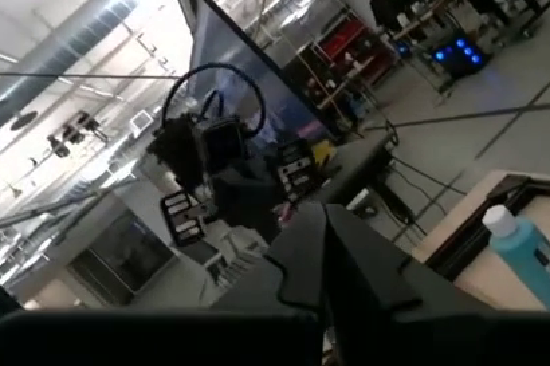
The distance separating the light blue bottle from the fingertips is 426mm.
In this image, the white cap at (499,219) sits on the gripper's right.
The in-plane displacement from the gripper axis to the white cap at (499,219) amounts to 211mm right and 170mm down.
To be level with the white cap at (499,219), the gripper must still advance 296mm.
